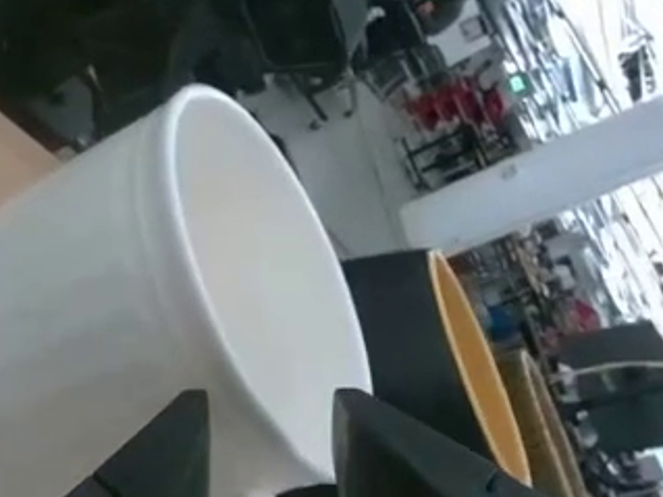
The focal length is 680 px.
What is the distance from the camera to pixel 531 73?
477.2 centimetres

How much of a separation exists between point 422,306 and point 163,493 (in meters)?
0.147

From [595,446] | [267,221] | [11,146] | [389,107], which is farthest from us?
[389,107]

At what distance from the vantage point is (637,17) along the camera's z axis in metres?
4.496

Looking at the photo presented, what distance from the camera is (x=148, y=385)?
122 mm

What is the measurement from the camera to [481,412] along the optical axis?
0.197 metres

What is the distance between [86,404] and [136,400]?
0.039ft

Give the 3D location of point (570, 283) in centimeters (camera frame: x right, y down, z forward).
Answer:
(145.5, 23.3, 454.4)

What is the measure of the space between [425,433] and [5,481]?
98 millimetres

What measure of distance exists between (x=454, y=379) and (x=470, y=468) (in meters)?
0.116

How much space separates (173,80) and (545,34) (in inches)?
189.71

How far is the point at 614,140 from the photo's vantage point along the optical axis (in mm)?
4449

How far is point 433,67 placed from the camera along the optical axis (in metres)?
4.988

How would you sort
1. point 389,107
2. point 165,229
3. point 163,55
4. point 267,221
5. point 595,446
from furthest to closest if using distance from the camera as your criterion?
point 389,107 → point 595,446 → point 163,55 → point 267,221 → point 165,229

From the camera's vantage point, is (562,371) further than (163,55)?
Yes

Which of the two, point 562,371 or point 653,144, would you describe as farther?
point 653,144

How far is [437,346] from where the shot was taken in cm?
19.7

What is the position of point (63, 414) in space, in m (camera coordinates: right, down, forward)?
(-0.054, 0.034, 0.128)

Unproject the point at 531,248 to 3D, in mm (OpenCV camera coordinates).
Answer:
(1256, 12, 4692)

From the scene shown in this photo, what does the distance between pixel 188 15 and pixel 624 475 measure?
383.7 cm

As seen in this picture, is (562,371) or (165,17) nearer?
(165,17)

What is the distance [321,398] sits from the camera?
0.158 metres

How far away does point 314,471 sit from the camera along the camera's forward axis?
13.3 centimetres
